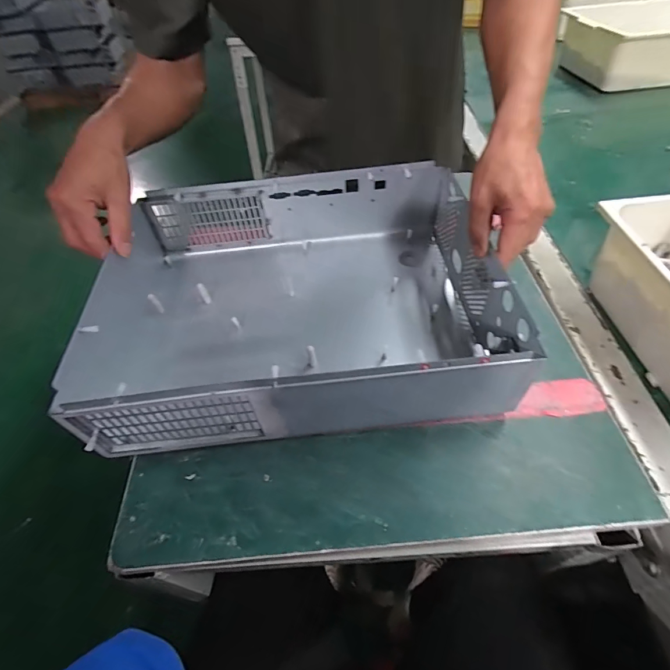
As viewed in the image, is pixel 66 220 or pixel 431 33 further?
pixel 431 33

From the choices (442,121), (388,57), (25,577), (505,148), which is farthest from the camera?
(25,577)

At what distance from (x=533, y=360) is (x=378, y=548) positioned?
0.214 m

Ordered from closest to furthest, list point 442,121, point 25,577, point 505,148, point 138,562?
1. point 138,562
2. point 505,148
3. point 442,121
4. point 25,577

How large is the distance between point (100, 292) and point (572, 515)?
50.8 centimetres

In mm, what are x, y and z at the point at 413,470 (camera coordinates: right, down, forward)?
(78, 133, 383)

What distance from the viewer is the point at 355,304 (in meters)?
0.513

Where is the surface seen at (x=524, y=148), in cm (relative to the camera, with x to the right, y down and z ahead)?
(18.7, -18.5, 38.4)

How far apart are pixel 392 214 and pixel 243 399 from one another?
0.360 metres

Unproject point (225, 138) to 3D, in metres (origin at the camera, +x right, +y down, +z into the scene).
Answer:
(-0.617, -1.113, 2.201)

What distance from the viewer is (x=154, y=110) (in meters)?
0.480

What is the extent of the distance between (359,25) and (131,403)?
0.494 metres

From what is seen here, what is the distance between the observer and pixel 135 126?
1.464ft

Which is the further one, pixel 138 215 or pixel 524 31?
pixel 138 215

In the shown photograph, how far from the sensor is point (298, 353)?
18.37 inches

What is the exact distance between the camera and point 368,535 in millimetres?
353

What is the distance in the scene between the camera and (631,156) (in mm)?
733

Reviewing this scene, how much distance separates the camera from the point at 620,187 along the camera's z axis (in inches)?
26.73

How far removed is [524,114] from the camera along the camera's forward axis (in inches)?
15.39

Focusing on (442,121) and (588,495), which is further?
(442,121)

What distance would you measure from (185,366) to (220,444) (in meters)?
0.135

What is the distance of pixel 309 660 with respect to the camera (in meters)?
0.429

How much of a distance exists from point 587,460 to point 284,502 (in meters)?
0.297
